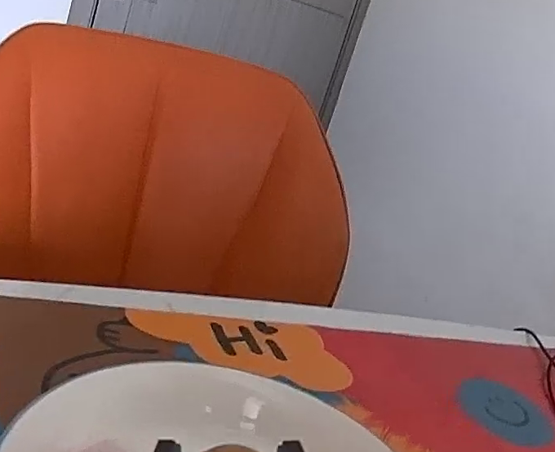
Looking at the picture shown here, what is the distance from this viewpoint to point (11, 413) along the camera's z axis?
28.4 centimetres

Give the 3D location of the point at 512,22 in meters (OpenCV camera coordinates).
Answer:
(0.546, -0.484, 1.283)

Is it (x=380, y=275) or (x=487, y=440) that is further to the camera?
(x=380, y=275)

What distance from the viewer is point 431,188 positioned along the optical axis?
1482 millimetres

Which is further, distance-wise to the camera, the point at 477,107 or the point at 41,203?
the point at 477,107

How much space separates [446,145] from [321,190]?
0.859 meters

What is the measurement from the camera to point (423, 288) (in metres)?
1.449

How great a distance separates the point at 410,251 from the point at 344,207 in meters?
0.865

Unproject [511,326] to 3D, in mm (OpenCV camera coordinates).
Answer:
(483, 193, 1171)

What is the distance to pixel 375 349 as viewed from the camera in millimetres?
485

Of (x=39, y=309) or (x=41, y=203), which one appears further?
(x=41, y=203)

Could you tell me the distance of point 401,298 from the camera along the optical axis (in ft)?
4.974

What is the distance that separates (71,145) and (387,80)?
1279 mm

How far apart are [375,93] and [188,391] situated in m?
1.589

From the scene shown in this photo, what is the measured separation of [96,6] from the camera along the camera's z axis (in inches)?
63.10

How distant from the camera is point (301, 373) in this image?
416mm

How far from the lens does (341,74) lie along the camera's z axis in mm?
1953

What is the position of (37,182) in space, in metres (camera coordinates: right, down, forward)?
(-0.253, -0.051, 0.609)

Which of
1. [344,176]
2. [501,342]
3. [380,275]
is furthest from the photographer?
[344,176]

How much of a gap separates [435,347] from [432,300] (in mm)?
918

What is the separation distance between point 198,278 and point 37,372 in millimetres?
382

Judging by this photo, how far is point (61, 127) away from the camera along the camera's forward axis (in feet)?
2.017

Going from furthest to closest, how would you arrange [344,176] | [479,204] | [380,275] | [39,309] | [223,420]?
[344,176]
[380,275]
[479,204]
[39,309]
[223,420]
